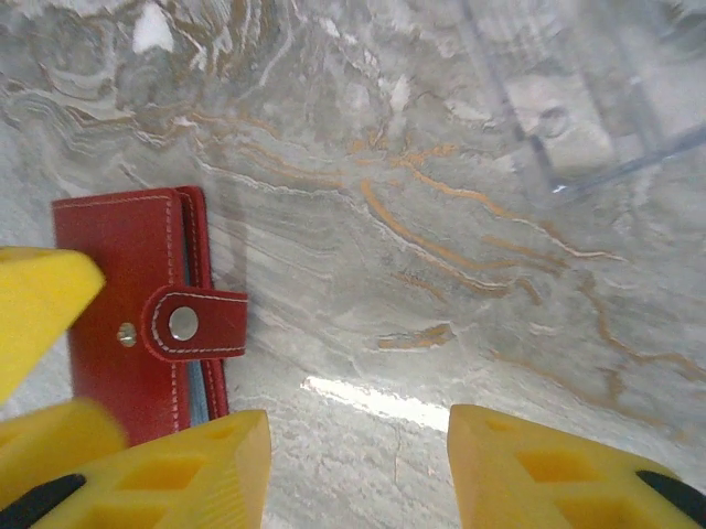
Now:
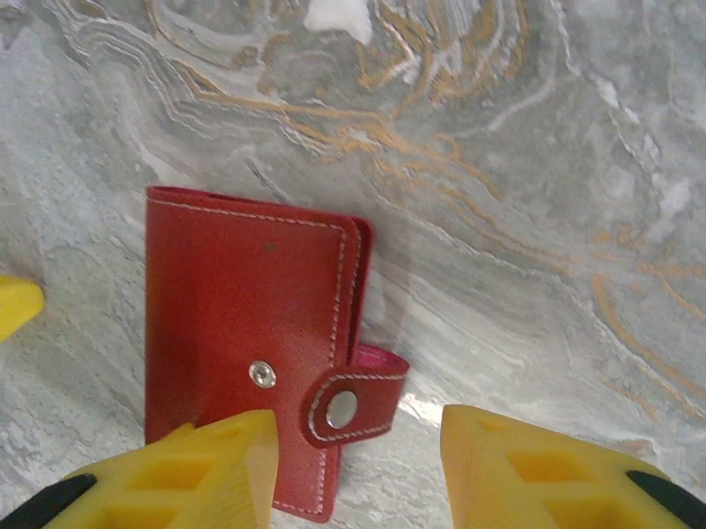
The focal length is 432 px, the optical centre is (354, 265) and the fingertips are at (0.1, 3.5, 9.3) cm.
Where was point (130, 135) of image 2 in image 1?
[50, 170]
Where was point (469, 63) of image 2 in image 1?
[236, 39]
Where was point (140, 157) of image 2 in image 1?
[58, 185]
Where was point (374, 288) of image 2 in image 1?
[216, 242]
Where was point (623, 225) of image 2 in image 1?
[370, 130]
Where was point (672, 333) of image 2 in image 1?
[433, 214]
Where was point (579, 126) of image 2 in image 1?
[317, 60]
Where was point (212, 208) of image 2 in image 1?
[89, 203]
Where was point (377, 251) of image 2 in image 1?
[212, 210]
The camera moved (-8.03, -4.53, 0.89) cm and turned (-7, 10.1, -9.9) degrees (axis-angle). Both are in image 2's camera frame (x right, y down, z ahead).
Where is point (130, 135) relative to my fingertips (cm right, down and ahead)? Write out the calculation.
In image 1: (50, 170)
Lens distortion: small
Without the rotation = (50, 170) rotated by (7, -10.1, 9.9) degrees = (-69, 22)
Parallax in x = -69 - 130 = -199 px
Pixels from centre = -69 - 354 = -423 px
Depth = (focal length · move right - pixels from centre · move ahead) / parallax = (432 · (-8.03) - (-423) · 0.89) / (-199) = (-3468.96 - (-376.47)) / (-199) = -3092.49 / (-199) = 15.5 cm
Right of the camera = (x - centre x) · depth / focal length = (130 - 354) · 15.5 / 432 = -8.0 cm
Down from the camera = (y - centre y) · depth / focal length = (135 - 265) · 15.5 / 432 = -4.7 cm
Offset = (right, down, depth) - fingertips = (-8.0, -4.7, 15.5) - (0.1, 3.5, 9.3) = (-8.1, -8.2, 6.2) cm
Between the fingers? no
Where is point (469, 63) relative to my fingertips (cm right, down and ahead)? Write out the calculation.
In image 1: (236, 39)
Lens distortion: small
Without the rotation = (236, 39) rotated by (7, -10.1, 9.9) degrees = (189, -77)
Parallax in x = 189 - 469 = -280 px
Pixels from centre = 189 - 354 = -165 px
Depth = (focal length · move right - pixels from centre · move ahead) / parallax = (432 · (-8.03) - (-165) · 0.89) / (-280) = (-3468.96 - (-146.85)) / (-280) = -3322.11 / (-280) = 11.9 cm
Right of the camera = (x - centre x) · depth / focal length = (469 - 354) · 11.9 / 432 = 3.2 cm
Down from the camera = (y - centre y) · depth / focal length = (63 - 265) · 11.9 / 432 = -5.6 cm
Offset = (right, down, depth) - fingertips = (3.2, -5.6, 11.9) - (0.1, 3.5, 9.3) = (3.1, -9.1, 2.6) cm
Between the fingers? no
